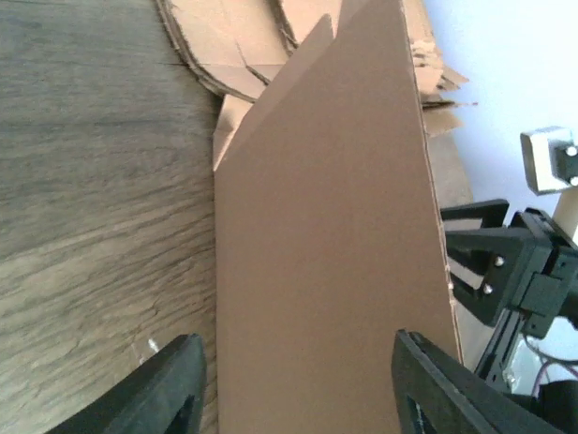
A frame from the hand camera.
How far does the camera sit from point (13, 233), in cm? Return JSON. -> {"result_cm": 18.9}
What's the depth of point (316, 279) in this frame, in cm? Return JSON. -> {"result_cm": 14.5}
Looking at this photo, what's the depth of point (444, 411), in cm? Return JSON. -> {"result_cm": 6.8}
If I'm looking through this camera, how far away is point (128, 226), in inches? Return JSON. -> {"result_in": 9.0}
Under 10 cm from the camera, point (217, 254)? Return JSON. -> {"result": false}
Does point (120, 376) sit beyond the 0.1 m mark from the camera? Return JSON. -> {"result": true}
